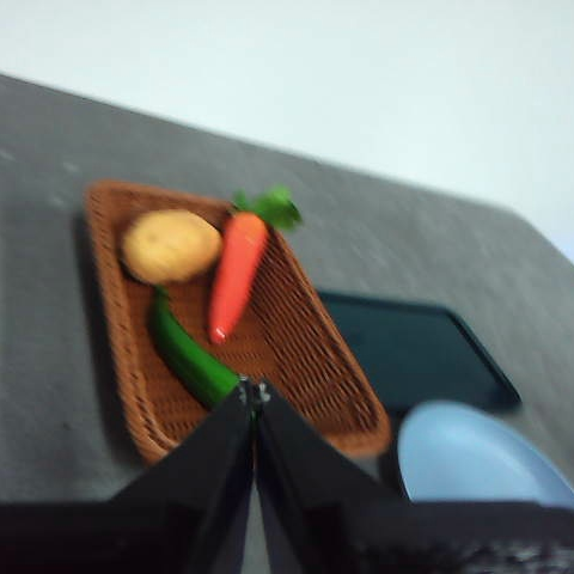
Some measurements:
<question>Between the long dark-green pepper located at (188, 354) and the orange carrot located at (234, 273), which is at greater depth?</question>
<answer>orange carrot</answer>
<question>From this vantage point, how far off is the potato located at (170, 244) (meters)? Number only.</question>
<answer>0.456</answer>
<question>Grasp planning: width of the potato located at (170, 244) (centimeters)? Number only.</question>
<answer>6.4</answer>
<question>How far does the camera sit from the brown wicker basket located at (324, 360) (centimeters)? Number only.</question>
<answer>44.3</answer>
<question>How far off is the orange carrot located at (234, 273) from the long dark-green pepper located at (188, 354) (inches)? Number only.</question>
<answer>4.0</answer>
